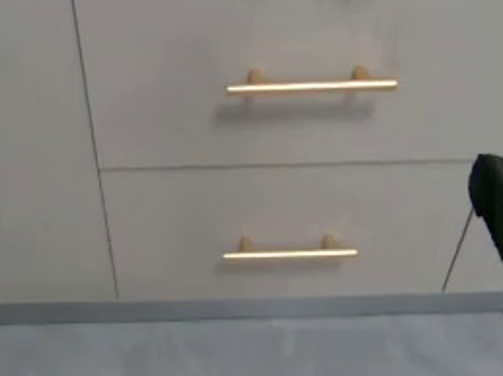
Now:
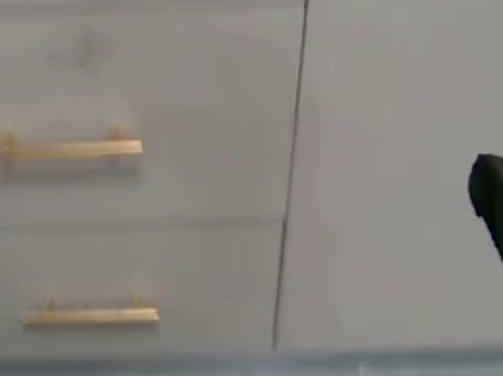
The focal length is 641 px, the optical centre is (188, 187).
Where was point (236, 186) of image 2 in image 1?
[452, 127]
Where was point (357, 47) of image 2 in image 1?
out of view
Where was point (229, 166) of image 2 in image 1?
[451, 107]
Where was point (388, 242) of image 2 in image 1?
out of view
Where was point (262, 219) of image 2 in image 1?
[465, 160]
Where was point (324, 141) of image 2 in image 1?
out of view
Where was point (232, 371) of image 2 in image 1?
[388, 315]
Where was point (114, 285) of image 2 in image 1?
[308, 226]
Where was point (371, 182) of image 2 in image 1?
out of view
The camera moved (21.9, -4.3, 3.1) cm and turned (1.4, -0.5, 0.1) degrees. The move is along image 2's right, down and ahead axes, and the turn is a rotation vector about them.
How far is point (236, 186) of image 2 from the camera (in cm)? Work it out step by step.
In image 1: (452, 127)
Lens distortion: small
With the camera's turn undone = (452, 127) rotated by (-1.4, 0.5, -0.1) degrees = (458, 142)
Disparity in x = 458 − 236 = 222 px
Pixels from centre = 458 − 188 = 270 px
Depth = (focal length × move right − pixels from centre × move ahead) / disparity = (641 × 21.9 − 270 × 3.1) / 222 = (14037.9 − 837) / 222 = 13200.9 / 222 = 59.5 cm
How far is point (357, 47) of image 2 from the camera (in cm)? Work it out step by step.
In image 1: out of view, so can't triangulate
Depth ≈ 50.2 cm
